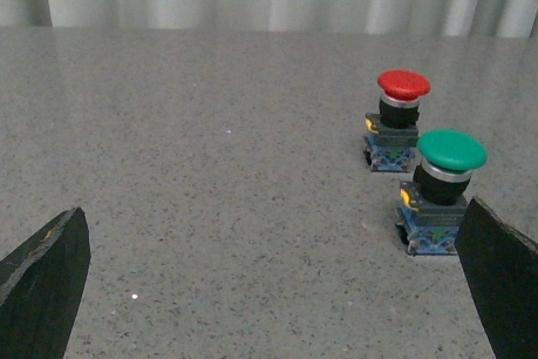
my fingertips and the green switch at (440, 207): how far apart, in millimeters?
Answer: 216 mm
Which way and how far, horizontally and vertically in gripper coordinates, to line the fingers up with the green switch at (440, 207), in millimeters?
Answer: 120 mm to the right / 117 mm down
